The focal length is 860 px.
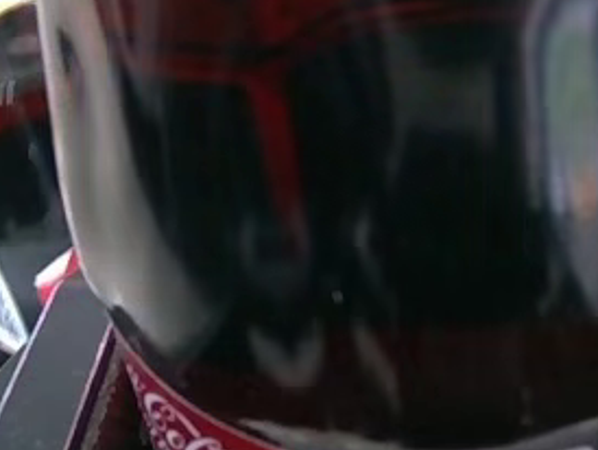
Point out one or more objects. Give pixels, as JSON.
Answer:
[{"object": "cola bottle", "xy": [426, 191]}]

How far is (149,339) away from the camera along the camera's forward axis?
5.7cm

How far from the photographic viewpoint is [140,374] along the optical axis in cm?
6.1

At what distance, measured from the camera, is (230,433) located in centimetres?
5.7

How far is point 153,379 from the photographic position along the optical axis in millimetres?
59

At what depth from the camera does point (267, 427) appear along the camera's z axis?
5.5cm
